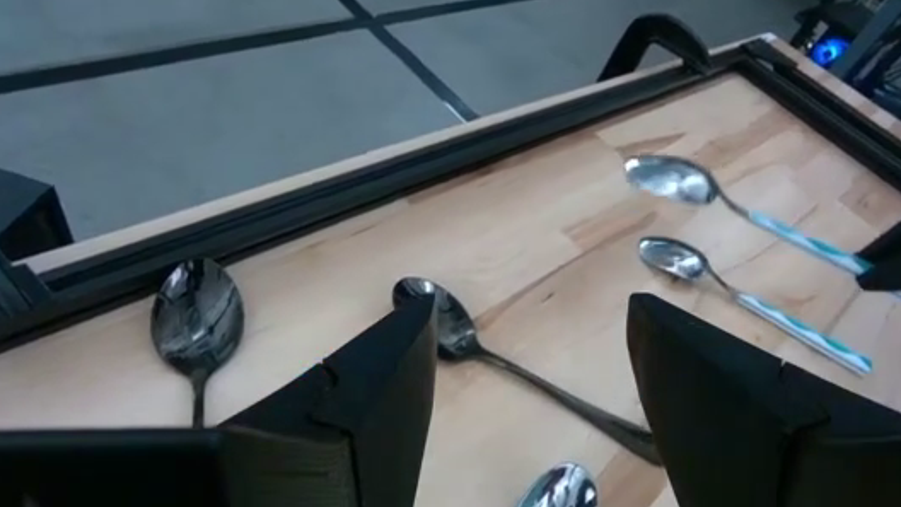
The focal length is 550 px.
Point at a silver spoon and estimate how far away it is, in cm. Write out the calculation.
Position in the image: (197, 316)
Edges: (152, 321), (230, 356)
Span in pixels = √((230 − 152)² + (356 − 321)²) = 85 px
Actual span ≈ 3.7 cm
Distance = focal length × actual span ÷ span in pixels = 550 × 3.7 ÷ 85 = 23.9 cm
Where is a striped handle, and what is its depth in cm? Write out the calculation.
Position in the image: (848, 359)
Edges: (736, 297), (870, 370)
Span in pixels = √((870 − 736)² + (370 − 297)²) = 153 px
Actual span ≈ 10.2 cm
Distance = focal length × actual span ÷ span in pixels = 550 × 10.2 ÷ 153 = 36.7 cm
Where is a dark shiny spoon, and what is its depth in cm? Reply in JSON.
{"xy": [459, 345], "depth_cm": 28.8}
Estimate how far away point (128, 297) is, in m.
0.259
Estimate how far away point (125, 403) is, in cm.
23.3
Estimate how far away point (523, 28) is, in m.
2.359
